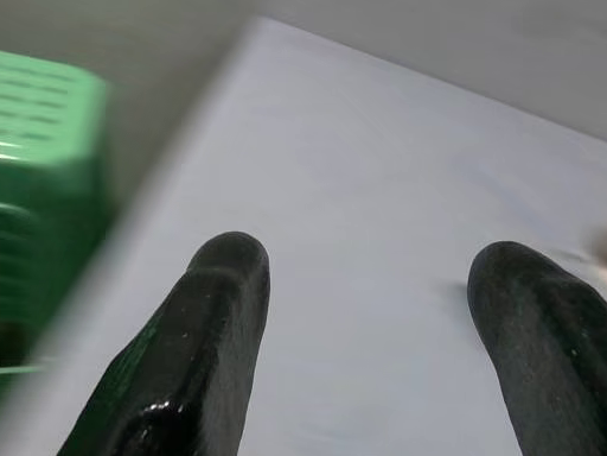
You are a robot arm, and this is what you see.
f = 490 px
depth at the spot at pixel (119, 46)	87.6 cm
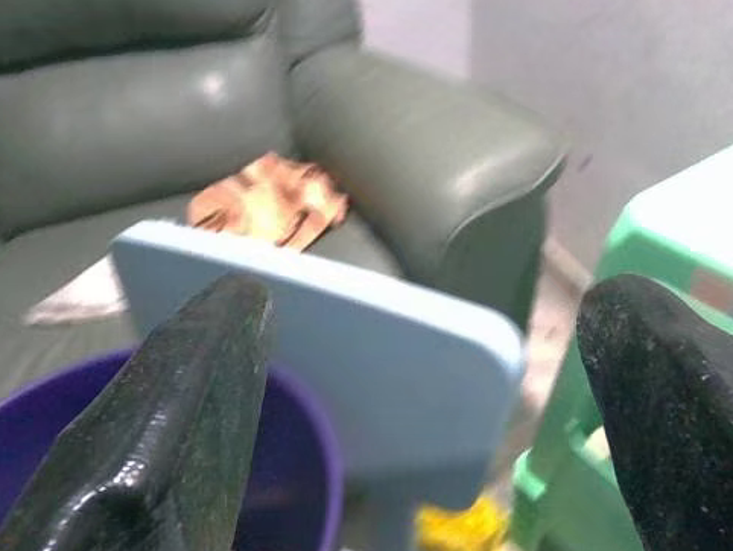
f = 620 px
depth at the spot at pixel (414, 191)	79.4 cm
